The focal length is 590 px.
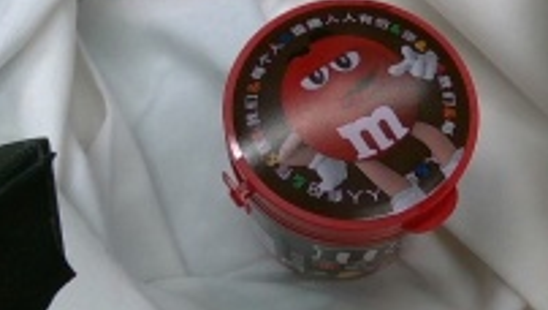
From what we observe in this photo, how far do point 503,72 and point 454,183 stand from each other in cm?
8.8

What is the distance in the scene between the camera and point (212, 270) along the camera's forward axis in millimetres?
218

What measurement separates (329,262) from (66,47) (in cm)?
11.6

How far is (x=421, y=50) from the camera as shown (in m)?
0.153

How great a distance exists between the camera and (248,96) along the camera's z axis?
0.494 feet

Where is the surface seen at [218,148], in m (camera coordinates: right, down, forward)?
(-0.022, -0.003, 0.234)

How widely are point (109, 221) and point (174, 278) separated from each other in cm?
3.2

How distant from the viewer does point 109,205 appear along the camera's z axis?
22.0 cm

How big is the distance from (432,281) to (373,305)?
0.025 m

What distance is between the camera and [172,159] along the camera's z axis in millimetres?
234

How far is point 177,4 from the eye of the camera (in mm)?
248

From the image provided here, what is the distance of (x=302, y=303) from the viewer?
0.194 meters

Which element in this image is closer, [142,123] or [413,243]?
[413,243]

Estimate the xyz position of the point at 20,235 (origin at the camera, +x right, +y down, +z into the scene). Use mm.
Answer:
(-35, 11, 83)

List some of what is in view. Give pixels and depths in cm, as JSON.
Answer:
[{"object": "red-lidded tub", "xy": [348, 126], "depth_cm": 14.4}]

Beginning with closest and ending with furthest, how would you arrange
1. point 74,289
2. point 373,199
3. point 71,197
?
point 373,199 < point 74,289 < point 71,197

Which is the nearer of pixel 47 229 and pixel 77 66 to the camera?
pixel 47 229

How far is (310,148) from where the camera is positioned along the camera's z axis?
0.143m
